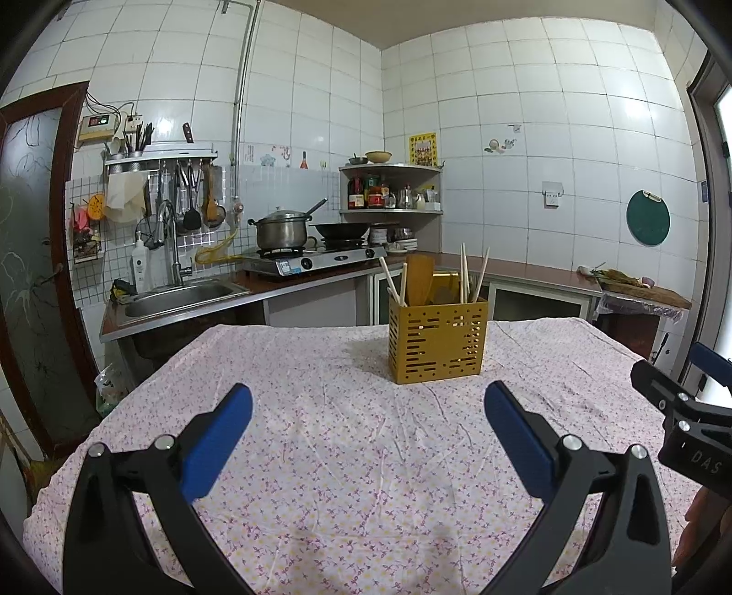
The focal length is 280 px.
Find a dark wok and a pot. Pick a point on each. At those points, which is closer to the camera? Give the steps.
Dark wok: at (329, 230), depth ≈ 150.1 cm
Pot: at (283, 230), depth ≈ 119.5 cm
Comparison: 119.5 < 150.1
Answer: pot
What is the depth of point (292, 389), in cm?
41.3
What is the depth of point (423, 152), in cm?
194.9
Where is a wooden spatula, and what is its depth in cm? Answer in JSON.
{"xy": [420, 267], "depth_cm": 45.1}
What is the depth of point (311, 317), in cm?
126.5
